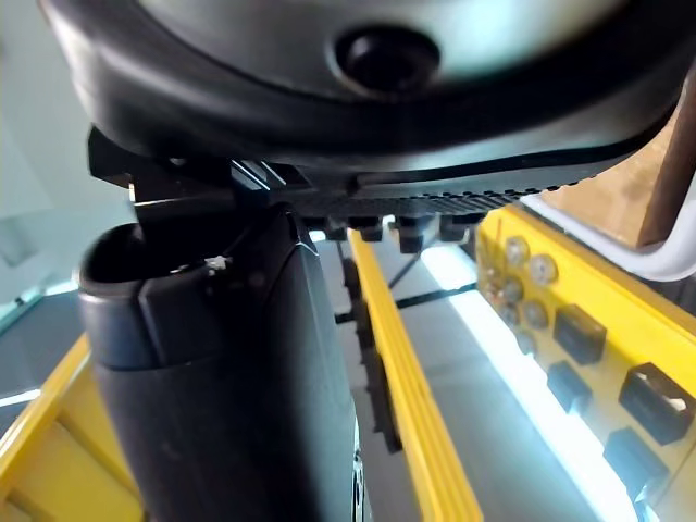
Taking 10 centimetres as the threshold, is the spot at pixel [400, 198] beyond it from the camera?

no

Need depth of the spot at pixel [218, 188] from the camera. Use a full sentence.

Measured from the camera, the spot at pixel [218, 188] is 6.2 centimetres away.

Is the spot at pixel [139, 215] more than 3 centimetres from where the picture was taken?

yes

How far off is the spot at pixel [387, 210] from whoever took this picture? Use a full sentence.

Looking through the camera, the spot at pixel [387, 210] is about 9.1 centimetres away.

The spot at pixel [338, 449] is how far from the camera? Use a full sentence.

Measured from the camera, the spot at pixel [338, 449] is 8.0 centimetres away.

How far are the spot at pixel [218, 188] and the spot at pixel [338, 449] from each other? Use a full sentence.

The spot at pixel [338, 449] lies at a distance from the spot at pixel [218, 188] of about 6.6 centimetres.

